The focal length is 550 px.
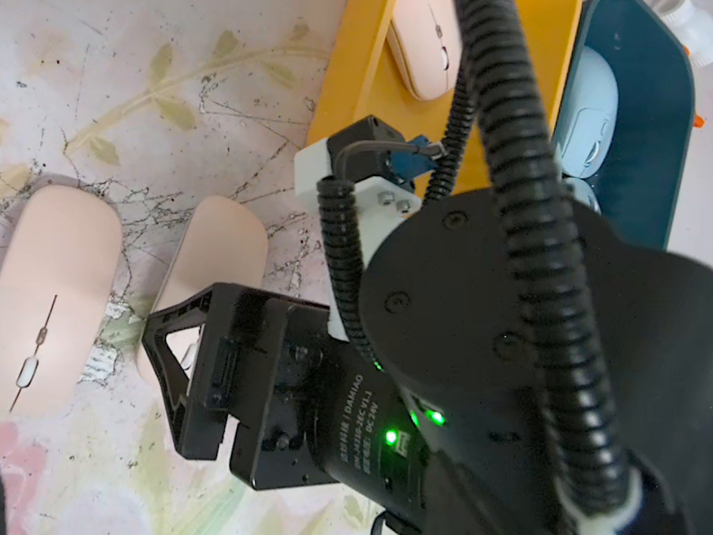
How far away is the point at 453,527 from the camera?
104 mm

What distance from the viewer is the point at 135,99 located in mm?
285

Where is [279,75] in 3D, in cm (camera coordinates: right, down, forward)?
(-5.0, -11.8, 34.5)

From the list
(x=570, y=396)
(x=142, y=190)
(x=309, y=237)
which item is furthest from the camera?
(x=309, y=237)

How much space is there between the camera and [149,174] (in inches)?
11.62

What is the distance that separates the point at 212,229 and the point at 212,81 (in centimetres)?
8.6

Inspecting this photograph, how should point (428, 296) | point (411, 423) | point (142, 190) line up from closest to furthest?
point (428, 296)
point (411, 423)
point (142, 190)

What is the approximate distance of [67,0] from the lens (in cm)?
25.3

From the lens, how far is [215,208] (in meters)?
0.310

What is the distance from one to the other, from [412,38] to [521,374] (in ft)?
1.018

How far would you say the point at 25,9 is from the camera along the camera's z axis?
241 mm

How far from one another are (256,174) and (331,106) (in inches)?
2.43

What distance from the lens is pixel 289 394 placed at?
215mm

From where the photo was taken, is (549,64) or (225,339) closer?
(225,339)

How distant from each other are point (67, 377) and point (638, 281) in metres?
0.247

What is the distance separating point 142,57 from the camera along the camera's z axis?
284mm

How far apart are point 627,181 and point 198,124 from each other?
401 millimetres

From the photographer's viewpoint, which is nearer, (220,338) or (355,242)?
(355,242)

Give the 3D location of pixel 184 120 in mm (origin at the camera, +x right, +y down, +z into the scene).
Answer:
(-102, -82, 305)

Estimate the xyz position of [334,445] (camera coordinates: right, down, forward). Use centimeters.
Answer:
(-1.1, 6.0, 21.7)

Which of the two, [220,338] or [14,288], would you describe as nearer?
[220,338]

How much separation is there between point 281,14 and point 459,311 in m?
0.275

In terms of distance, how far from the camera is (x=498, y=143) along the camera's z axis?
9.5 centimetres
